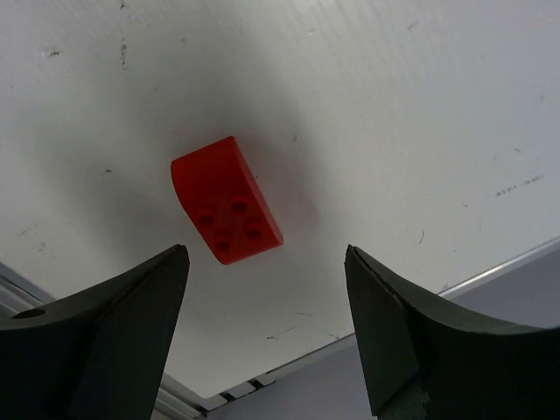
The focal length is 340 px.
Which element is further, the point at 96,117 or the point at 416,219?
the point at 416,219

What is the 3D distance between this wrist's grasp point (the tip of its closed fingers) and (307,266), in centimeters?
5.9

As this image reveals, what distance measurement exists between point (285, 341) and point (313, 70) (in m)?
0.177

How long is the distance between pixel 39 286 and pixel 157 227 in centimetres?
8.1

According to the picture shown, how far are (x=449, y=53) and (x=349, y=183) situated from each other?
0.232 ft

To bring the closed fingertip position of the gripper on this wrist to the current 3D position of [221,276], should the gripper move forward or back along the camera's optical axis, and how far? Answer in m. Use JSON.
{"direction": "forward", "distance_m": 0.051}

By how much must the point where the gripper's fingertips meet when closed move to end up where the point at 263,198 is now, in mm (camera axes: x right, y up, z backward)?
(-2, 25, -23)

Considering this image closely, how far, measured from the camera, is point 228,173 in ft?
0.489

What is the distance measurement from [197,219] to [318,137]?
2.62 inches

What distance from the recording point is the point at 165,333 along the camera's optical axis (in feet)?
0.393

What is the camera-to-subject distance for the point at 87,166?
0.513ft

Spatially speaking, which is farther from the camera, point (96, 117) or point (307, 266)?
point (307, 266)

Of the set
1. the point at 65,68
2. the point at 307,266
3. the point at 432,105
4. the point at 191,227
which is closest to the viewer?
the point at 65,68

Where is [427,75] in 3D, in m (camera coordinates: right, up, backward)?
(0.064, 0.061, -0.149)

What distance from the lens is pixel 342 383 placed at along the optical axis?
0.268 metres

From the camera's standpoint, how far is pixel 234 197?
15.1 cm

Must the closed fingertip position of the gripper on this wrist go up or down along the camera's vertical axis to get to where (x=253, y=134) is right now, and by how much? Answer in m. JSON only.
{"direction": "up", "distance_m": 0.053}

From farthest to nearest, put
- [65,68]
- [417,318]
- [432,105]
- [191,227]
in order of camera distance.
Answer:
[191,227], [432,105], [65,68], [417,318]

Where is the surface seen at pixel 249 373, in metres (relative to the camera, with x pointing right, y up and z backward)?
(-0.023, -0.118, -0.254)

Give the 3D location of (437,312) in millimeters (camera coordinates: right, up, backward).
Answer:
(35, -22, -77)

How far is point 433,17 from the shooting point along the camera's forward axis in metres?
0.137

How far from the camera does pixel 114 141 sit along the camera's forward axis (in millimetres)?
151

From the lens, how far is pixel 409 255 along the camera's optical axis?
8.07 inches

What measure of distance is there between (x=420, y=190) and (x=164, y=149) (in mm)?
131

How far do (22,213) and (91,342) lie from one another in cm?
13.0

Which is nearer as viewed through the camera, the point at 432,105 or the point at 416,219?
the point at 432,105

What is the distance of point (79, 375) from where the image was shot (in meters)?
0.068
